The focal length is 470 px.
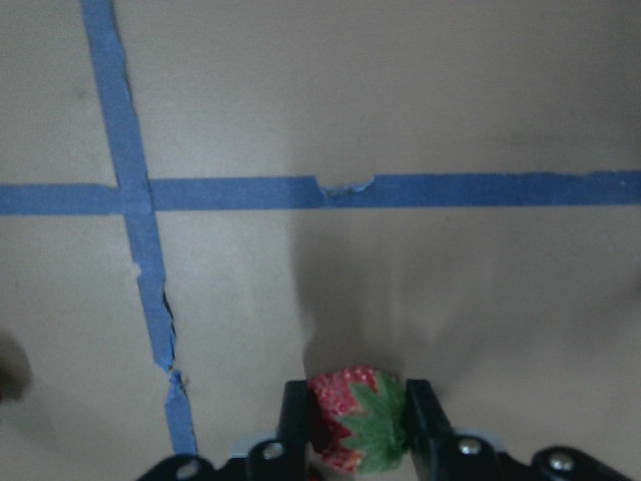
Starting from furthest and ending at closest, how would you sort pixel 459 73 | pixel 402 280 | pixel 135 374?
pixel 135 374 → pixel 402 280 → pixel 459 73

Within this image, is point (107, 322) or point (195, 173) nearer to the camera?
point (195, 173)

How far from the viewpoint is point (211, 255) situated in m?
0.143

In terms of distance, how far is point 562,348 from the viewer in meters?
0.147

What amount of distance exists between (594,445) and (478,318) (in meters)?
0.068

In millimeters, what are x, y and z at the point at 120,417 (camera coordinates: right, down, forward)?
(-75, 65, 172)

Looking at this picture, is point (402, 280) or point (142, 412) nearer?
point (402, 280)

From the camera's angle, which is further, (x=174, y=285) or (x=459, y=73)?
(x=174, y=285)

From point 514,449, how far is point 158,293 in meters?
0.134

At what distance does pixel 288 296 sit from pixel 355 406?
1.53 inches

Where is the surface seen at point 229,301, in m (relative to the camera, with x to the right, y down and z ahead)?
(-0.030, 0.019, 0.149)

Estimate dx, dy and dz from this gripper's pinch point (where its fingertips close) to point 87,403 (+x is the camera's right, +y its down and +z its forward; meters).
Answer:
(-0.098, 0.002, 0.010)

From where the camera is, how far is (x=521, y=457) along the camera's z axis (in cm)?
16.6

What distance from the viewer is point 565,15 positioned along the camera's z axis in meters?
0.111

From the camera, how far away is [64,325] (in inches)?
6.20

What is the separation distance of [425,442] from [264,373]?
5.8 cm

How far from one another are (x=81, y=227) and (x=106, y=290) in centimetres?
2.2

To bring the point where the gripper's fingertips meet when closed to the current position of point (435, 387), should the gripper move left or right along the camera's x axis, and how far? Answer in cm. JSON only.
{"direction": "right", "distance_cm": 2.6}

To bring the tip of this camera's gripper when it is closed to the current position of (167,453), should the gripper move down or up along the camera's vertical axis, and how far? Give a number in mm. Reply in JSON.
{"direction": "down", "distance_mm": 23}

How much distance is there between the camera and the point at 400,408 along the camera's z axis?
0.143m

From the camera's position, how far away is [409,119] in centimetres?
12.3

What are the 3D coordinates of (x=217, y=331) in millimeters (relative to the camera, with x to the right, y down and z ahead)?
(-34, 30, 154)

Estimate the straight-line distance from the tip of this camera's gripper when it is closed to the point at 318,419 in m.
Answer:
0.023

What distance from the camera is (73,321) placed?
0.156 m

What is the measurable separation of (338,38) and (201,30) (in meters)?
0.035

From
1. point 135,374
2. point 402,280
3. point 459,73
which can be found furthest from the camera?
point 135,374

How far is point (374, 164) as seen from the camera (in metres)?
0.128
